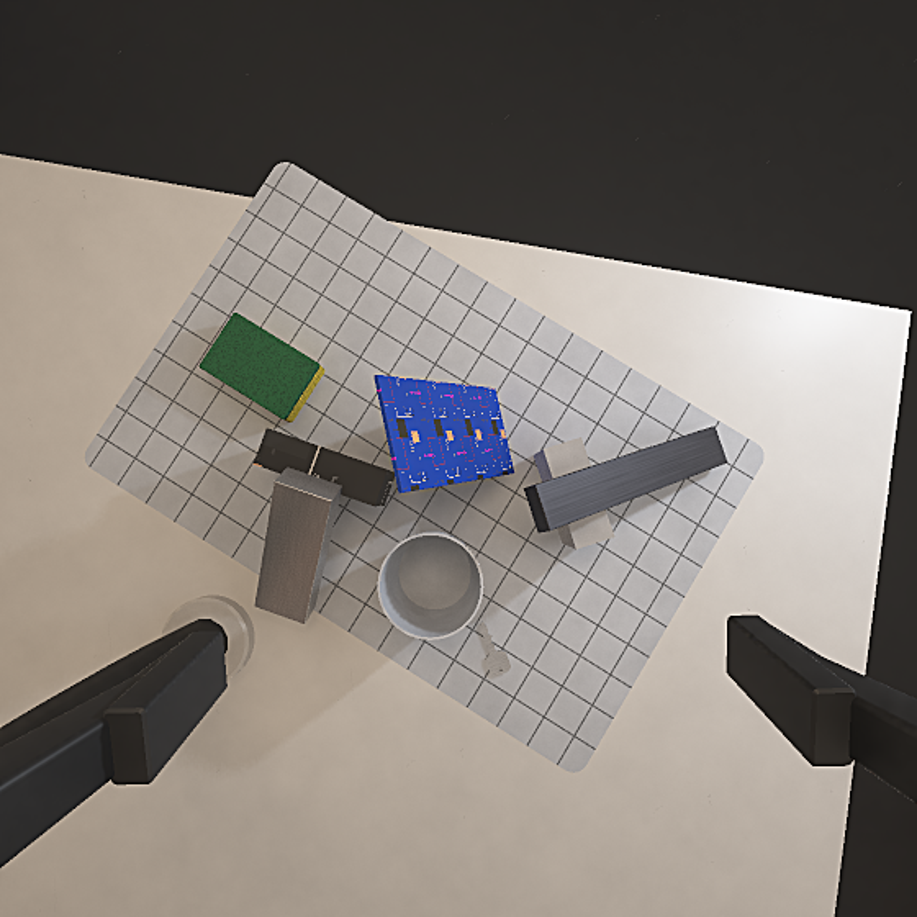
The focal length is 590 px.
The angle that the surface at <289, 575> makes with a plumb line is 58°.
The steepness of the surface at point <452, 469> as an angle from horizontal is 59°.
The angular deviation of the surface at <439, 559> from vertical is 90°.
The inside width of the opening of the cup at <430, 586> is 3.5 inches.
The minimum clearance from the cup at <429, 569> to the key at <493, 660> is 1.2 inches.
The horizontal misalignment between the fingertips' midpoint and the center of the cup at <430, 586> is 2.1 inches.
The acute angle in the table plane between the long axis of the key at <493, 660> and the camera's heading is 21°.
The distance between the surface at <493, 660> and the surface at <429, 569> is 4.5 inches.
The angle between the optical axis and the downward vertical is 4°.
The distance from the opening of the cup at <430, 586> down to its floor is 3.7 inches.
